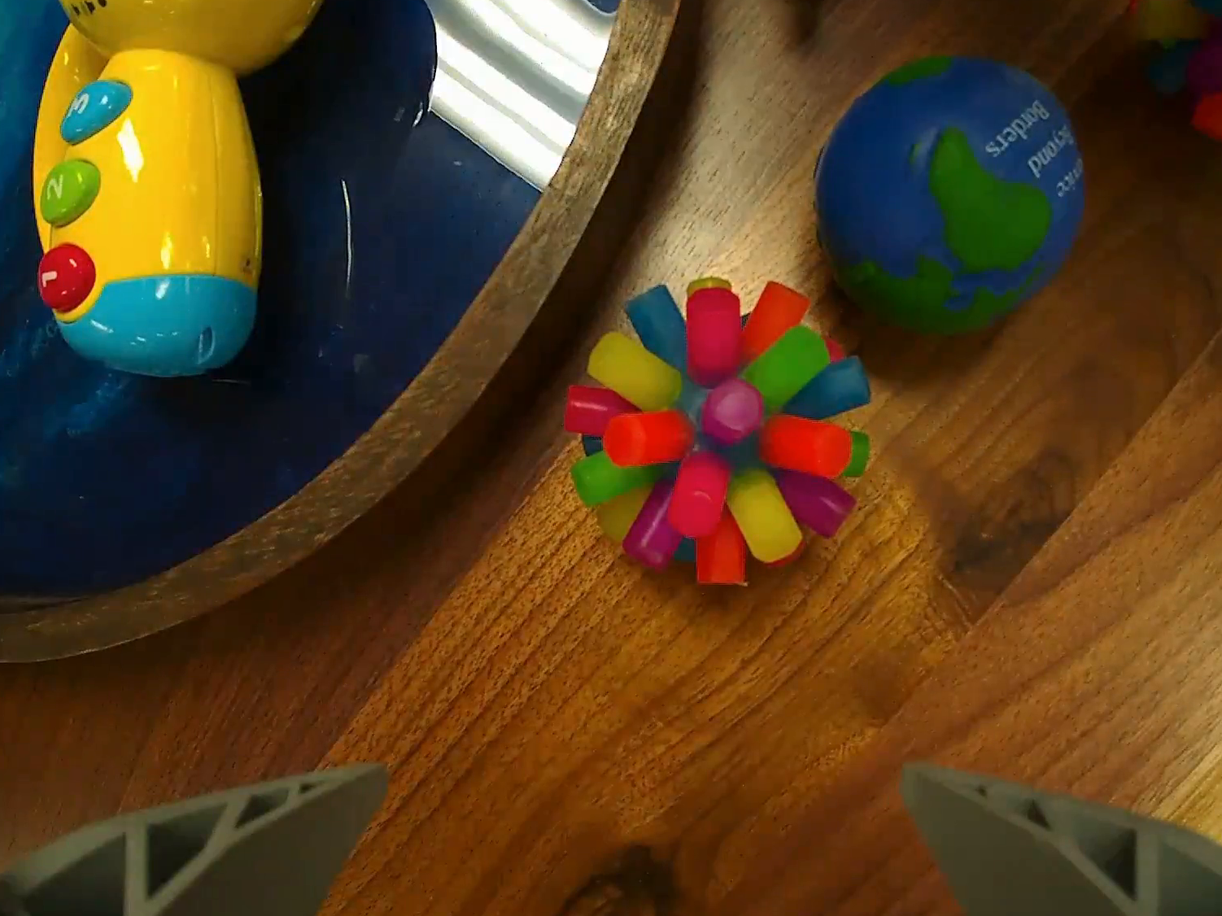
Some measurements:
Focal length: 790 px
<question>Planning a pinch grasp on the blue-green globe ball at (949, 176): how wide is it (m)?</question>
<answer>approx. 0.06 metres</answer>
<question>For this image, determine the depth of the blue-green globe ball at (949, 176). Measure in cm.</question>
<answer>approx. 16 centimetres</answer>
